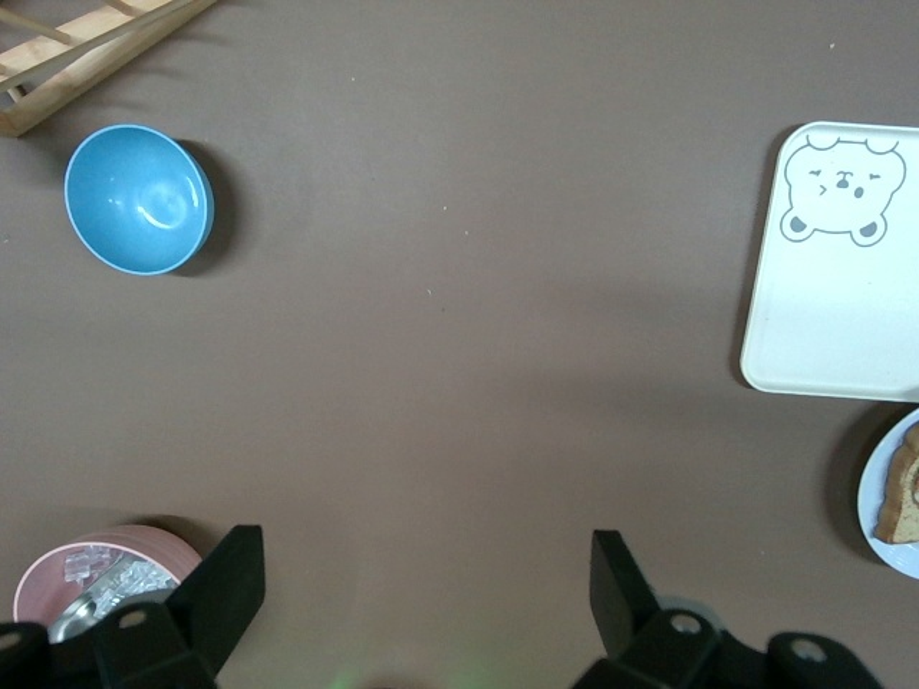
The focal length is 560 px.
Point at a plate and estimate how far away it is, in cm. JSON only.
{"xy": [834, 305], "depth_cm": 56.6}
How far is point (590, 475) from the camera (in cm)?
61.7
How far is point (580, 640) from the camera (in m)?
0.66
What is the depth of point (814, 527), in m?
0.62
